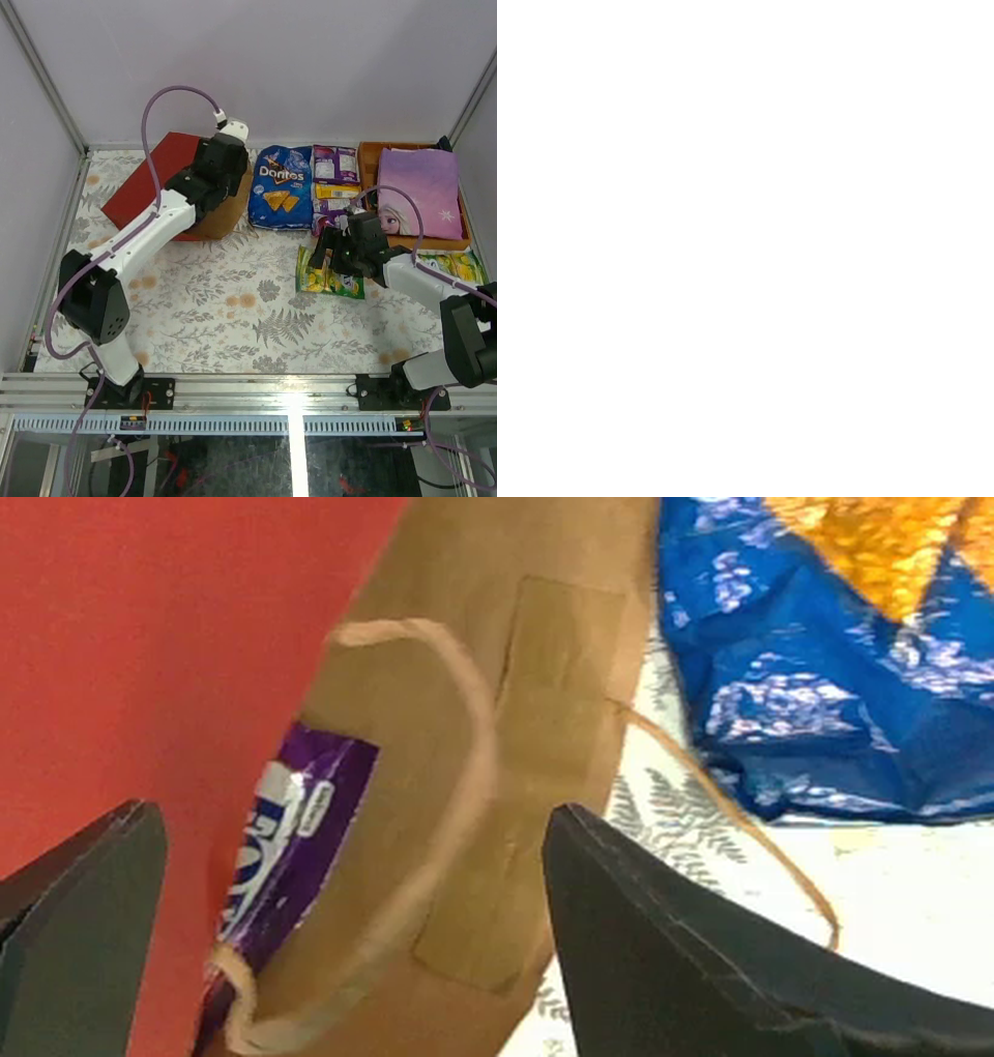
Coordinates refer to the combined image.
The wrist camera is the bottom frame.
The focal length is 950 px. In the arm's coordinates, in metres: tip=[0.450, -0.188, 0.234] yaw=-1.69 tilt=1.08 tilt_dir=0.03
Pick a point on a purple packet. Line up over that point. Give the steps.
Purple packet: at (290, 845)
Going straight down, the gripper lands at: (519, 856)
Error right in the image ≈ -0.089 m
Error up in the image ≈ 0.004 m
Image right, in the arm's axes = (cos(yaw), sin(yaw)) = (cos(-1.69), sin(-1.69)) = (-0.119, -0.993)
Image up, in the arm's axes = (-sin(yaw), cos(yaw)) = (0.993, -0.119)
Move = error right * image right + error up * image up = -0.089 * (-0.119, -0.993) + 0.004 * (0.993, -0.119) = (0.015, 0.088) m
Goal = tip + move = (0.450, -0.188) + (0.015, 0.088) = (0.465, -0.100) m
Distance to move = sqrt(0.015^2 + 0.088^2) = 0.089 m
Lined up to begin with (within 0.02 m)? 0.089 >= 0.02, so no
